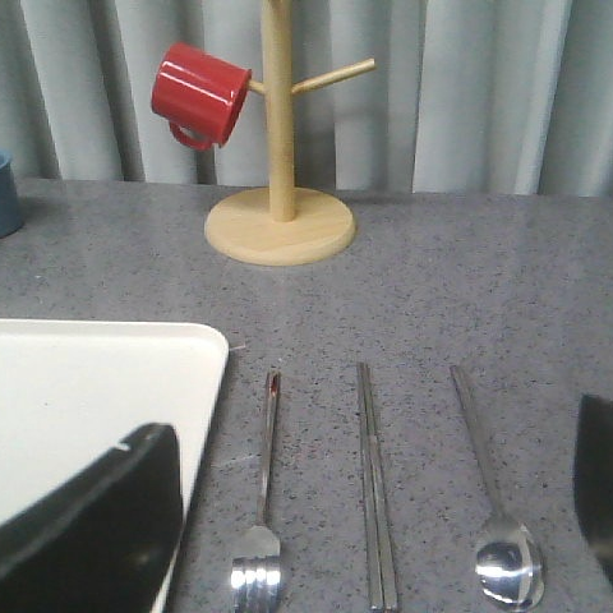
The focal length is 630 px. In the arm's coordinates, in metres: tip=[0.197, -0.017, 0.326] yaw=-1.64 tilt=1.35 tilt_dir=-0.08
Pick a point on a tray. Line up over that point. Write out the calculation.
Tray: at (81, 409)
Where the gripper would land: below the picture
Error right in the picture ~ -0.194 m
Error up in the picture ~ 0.228 m
Picture right, in the arm's axes = (cos(yaw), sin(yaw)) = (cos(-1.64), sin(-1.64)) = (-0.069, -0.998)
Picture up, in the arm's axes = (-sin(yaw), cos(yaw)) = (0.998, -0.069)
Move = error right * picture right + error up * picture up = -0.194 * (-0.069, -0.998) + 0.228 * (0.998, -0.069) = (0.241, 0.178) m
Goal = tip + move = (0.197, -0.017) + (0.241, 0.178) = (0.438, 0.161) m
Distance to move = sqrt(0.241**2 + 0.178**2) = 0.300 m
Lined up to begin with (within 0.02 m)? 0.300 >= 0.02, so no
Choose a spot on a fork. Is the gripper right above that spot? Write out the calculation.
Fork: at (261, 511)
Where the gripper would land: below the picture
Error right in the picture ~ -0.065 m
Error up in the picture ~ 0.152 m
Picture right, in the arm's axes = (cos(yaw), sin(yaw)) = (cos(-1.64), sin(-1.64)) = (-0.069, -0.998)
Picture up, in the arm's axes = (-sin(yaw), cos(yaw)) = (0.998, -0.069)
Move = error right * picture right + error up * picture up = -0.065 * (-0.069, -0.998) + 0.152 * (0.998, -0.069) = (0.156, 0.054) m
Goal = tip + move = (0.197, -0.017) + (0.156, 0.054) = (0.353, 0.037) m
Distance to move = sqrt(0.156**2 + 0.054**2) = 0.165 m
Lined up (within 0.02 m)? 0.165 >= 0.02, so no
